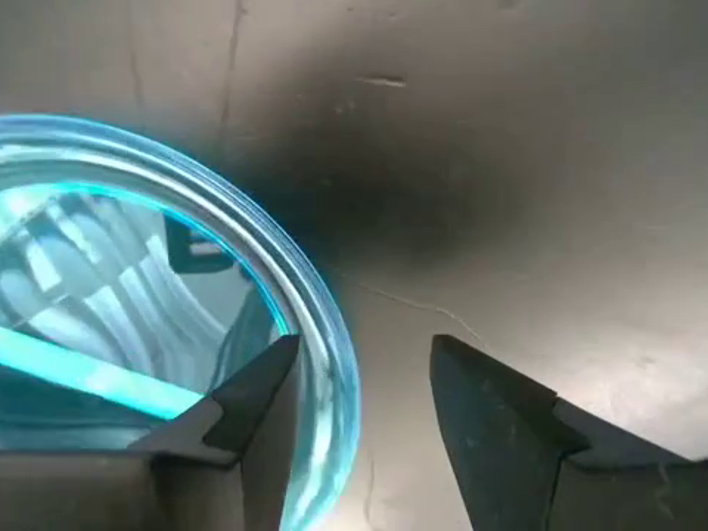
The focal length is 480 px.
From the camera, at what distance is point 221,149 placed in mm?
125

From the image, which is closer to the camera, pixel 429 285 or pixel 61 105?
pixel 61 105

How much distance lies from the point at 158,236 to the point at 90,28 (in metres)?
0.05

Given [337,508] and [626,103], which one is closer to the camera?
[626,103]

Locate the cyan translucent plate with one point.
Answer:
(65, 295)

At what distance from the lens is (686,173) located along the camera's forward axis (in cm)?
13.8

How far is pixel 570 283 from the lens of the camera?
149mm

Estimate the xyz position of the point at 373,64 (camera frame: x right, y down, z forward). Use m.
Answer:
(0.005, -0.051, 0.121)

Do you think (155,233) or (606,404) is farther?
(606,404)

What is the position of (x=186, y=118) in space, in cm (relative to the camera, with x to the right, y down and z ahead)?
(-4.4, -3.8, 12.2)

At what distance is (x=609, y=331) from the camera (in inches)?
6.14

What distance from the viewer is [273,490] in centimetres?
7.5

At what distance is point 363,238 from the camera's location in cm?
13.7

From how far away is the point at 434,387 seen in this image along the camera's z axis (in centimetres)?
10.4

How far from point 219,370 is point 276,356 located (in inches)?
2.17

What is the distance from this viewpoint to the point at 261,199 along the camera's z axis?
0.425ft

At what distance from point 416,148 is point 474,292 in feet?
0.15

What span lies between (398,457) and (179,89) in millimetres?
135
